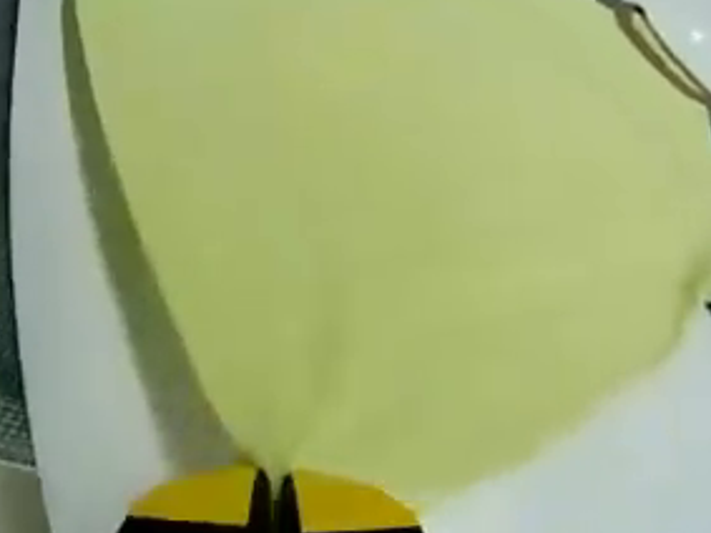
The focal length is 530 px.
**Depth to the spot at column 498, row 31, please. A rough figure will do.**
286 millimetres

**Depth to the spot at column 224, row 79, please. A rough figure will do.**
207 millimetres

**camera distance: the spot at column 458, row 395 less than the spot at column 64, row 84?**
yes

**How distant is the spot at column 498, row 31 from the spot at column 224, row 79? A rough figure will do.**
173 millimetres

**From where the camera stands, is the spot at column 440, row 307 or the spot at column 516, row 66 closer?**
the spot at column 440, row 307

**what's the real distance the spot at column 64, row 84 to the spot at column 458, row 395
A rough figure will do.**
204 millimetres

